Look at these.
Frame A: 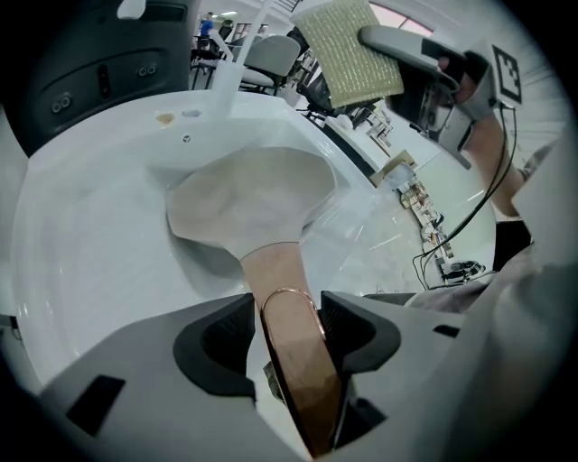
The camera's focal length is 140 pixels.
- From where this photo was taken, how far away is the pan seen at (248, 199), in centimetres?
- 32.1 centimetres or so.
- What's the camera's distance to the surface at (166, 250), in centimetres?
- Somewhere near 13.5 centimetres.
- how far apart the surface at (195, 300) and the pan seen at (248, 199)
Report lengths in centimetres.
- Approximately 25.0 centimetres.
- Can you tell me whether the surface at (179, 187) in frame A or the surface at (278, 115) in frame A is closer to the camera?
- The surface at (179, 187) in frame A, it seems.
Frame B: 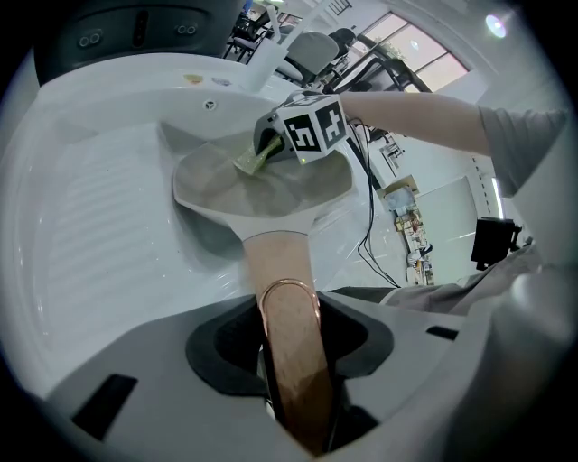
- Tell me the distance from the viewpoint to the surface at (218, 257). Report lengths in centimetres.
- I'd estimate 12.9 centimetres.
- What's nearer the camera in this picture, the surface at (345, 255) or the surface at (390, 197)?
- The surface at (345, 255) is closer to the camera.
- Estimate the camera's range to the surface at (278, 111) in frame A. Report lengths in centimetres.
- I'd estimate 34.0 centimetres.
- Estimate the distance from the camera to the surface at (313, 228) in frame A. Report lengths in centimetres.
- About 20.3 centimetres from the camera.
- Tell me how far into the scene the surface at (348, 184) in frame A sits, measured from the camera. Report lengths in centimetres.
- I'd estimate 31.3 centimetres.
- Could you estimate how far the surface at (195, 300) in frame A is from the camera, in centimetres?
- Somewhere near 11.8 centimetres.
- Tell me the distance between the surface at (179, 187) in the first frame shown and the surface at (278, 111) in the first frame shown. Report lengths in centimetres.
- About 35.3 centimetres.
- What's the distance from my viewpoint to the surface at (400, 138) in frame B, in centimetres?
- 224.9 centimetres or so.
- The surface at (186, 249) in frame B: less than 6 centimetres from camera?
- No.
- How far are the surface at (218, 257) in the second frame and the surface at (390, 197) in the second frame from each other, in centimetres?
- 419.5 centimetres
